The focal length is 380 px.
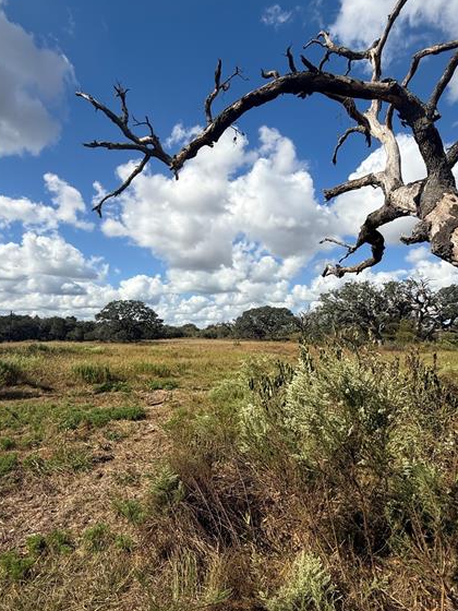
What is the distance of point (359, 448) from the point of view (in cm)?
303

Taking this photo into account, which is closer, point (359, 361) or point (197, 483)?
point (359, 361)

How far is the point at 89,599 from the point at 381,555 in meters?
2.43

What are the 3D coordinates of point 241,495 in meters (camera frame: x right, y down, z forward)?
(0.14, 2.09, 4.01)

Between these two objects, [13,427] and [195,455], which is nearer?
[195,455]

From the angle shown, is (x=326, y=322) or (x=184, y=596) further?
(x=326, y=322)

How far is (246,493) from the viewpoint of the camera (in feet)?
12.9

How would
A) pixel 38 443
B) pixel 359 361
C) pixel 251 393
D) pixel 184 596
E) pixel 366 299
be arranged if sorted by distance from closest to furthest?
pixel 184 596 < pixel 359 361 < pixel 251 393 < pixel 38 443 < pixel 366 299

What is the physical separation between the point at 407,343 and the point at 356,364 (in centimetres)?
147

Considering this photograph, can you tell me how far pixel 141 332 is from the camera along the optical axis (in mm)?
67925

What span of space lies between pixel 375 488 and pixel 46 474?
5071 millimetres

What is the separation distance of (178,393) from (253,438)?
8554mm

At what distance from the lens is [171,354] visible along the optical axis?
27.8m

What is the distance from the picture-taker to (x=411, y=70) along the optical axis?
3.53 meters

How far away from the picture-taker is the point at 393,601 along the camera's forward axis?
2.64 m

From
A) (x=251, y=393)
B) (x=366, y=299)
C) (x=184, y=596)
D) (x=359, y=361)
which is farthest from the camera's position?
(x=366, y=299)

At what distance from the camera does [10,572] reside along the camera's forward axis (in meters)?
3.50

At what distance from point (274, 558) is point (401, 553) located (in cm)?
110

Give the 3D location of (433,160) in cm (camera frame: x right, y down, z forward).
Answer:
(165, -116, 307)

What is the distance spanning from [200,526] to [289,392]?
63.9 inches

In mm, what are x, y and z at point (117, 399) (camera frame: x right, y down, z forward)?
(-3419, 2930, 11402)

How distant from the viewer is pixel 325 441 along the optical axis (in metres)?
3.06

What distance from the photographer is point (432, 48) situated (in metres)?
3.55
